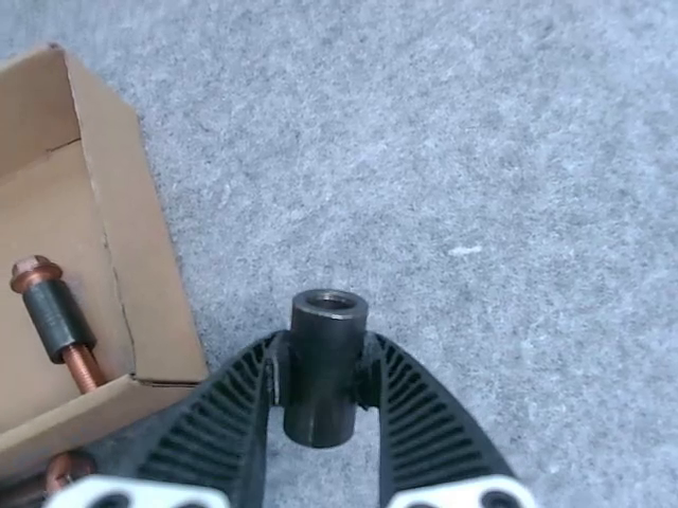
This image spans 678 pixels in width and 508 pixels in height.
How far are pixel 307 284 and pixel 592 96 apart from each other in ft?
0.465

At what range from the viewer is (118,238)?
0.175 m

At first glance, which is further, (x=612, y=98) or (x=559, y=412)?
(x=612, y=98)

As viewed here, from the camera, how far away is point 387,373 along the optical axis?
0.111 metres

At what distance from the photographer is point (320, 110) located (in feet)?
0.732

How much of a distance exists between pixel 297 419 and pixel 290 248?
97 millimetres

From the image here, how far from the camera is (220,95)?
237 mm

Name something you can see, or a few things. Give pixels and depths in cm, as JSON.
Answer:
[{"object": "box", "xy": [118, 234], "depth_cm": 17.6}, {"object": "black sleeve", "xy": [326, 370], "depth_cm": 11.9}]

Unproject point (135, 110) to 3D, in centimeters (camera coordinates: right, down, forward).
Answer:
(-11.1, -7.3, 24.5)

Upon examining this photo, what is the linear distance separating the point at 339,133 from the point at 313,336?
126mm

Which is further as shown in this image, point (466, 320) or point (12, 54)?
point (12, 54)

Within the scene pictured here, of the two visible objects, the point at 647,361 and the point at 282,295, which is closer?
the point at 647,361

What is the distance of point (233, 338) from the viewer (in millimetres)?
202

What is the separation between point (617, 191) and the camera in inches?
7.34

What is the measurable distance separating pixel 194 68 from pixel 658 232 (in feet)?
0.733

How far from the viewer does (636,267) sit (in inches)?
7.00

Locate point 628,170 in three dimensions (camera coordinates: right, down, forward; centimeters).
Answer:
(10.8, -3.3, 18.8)

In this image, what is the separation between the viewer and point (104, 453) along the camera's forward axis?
0.200 meters
